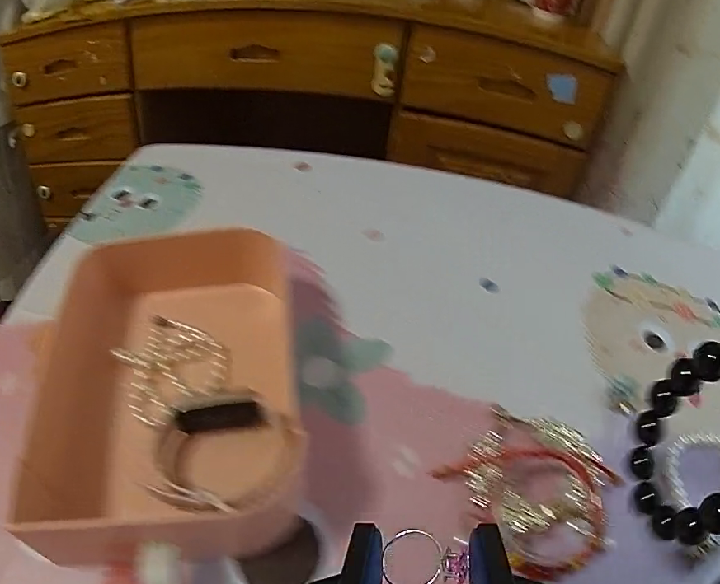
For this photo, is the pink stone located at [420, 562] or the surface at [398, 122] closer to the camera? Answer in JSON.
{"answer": "pink stone located at [420, 562]"}
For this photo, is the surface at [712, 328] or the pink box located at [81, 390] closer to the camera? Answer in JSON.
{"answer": "pink box located at [81, 390]"}
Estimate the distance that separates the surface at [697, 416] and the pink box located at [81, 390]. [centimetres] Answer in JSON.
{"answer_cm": 37.8}
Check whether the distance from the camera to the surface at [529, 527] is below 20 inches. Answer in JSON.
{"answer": true}
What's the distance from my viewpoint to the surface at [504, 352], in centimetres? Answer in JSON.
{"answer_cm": 30.1}
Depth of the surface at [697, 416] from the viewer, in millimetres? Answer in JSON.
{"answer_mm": 277}
